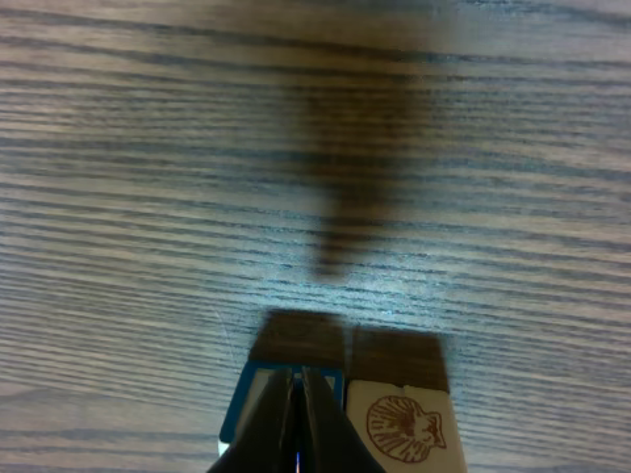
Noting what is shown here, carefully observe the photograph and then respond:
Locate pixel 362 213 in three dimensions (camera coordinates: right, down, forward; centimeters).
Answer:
(1.1, -0.6, 10.6)

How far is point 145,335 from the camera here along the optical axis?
0.429 feet

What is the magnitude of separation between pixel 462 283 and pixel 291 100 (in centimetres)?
6.2

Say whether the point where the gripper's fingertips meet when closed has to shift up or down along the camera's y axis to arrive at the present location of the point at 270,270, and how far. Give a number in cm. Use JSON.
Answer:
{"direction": "up", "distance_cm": 2.5}

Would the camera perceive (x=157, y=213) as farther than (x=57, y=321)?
No

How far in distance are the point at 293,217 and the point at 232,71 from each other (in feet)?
0.123

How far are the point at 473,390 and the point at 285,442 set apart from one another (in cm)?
7.9

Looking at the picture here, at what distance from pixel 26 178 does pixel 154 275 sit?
4.3 cm

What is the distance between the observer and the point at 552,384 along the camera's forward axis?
0.121 m

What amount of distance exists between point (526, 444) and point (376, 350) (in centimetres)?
5.7

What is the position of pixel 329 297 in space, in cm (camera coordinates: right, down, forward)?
(0.4, 1.7, 11.7)

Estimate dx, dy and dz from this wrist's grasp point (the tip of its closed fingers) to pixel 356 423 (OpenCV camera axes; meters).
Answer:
(0.015, 0.015, 0.018)

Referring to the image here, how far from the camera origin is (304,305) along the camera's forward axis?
4.69 inches

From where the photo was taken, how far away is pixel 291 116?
0.098 meters

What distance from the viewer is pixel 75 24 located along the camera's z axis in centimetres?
9.4

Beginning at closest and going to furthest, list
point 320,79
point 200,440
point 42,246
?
point 320,79
point 42,246
point 200,440

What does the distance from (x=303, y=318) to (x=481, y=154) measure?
63mm

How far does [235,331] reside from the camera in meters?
0.126

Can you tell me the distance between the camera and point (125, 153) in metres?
0.106

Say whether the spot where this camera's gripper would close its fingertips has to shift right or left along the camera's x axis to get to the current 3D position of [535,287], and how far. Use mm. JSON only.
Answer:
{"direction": "right", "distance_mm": 60}

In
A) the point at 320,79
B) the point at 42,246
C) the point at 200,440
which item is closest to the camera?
the point at 320,79

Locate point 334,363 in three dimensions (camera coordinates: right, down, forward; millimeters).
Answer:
(5, 37, 127)

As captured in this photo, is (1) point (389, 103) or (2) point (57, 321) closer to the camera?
(1) point (389, 103)

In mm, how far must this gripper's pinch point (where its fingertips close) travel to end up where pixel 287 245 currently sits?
36

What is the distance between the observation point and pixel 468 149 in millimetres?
97

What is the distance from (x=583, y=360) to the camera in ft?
0.382

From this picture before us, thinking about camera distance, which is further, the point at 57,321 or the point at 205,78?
the point at 57,321
